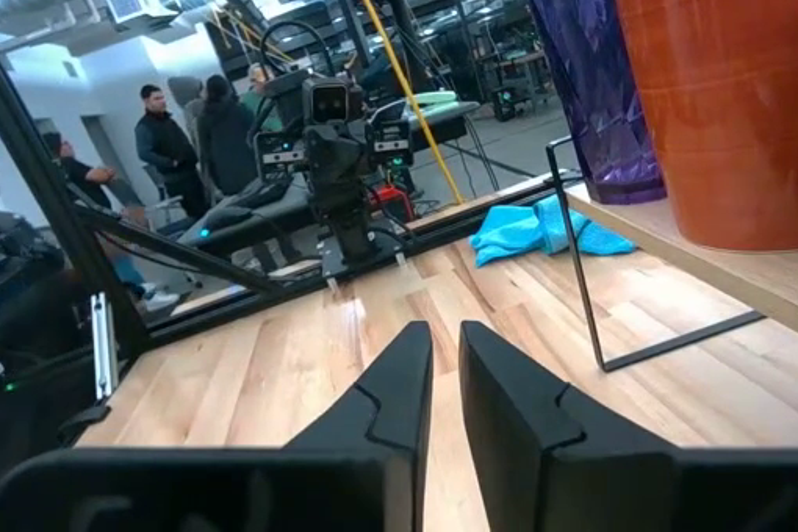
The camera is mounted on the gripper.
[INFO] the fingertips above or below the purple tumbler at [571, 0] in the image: below
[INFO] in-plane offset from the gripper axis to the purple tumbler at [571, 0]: right: 7cm, then up: 9cm
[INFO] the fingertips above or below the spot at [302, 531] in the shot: above
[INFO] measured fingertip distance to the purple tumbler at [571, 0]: 22cm
